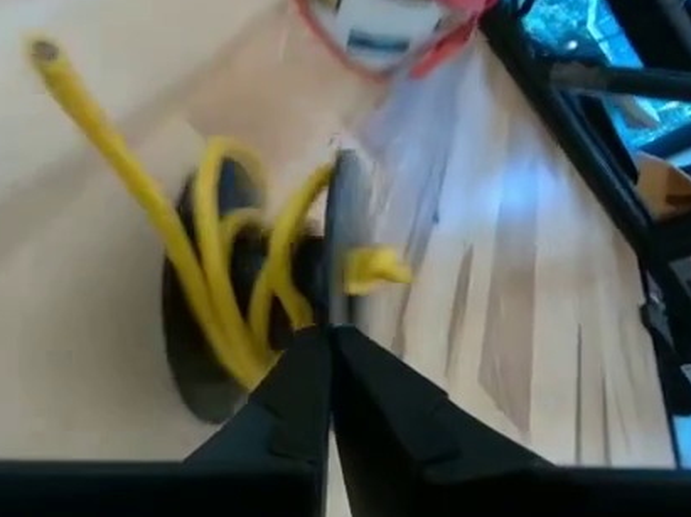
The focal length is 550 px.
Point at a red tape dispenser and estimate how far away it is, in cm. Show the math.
Position in the image: (393, 2)
Edges: (299, 11), (484, 11)
Size in the image = 484 − 299 = 185 px
Physical size ≈ 9.2 cm
Distance from the camera = focal length × physical size / size in the image = 550 × 9.2 / 185 = 27.4 cm
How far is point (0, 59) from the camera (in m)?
0.147
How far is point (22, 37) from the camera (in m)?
0.154
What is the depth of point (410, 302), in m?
0.236
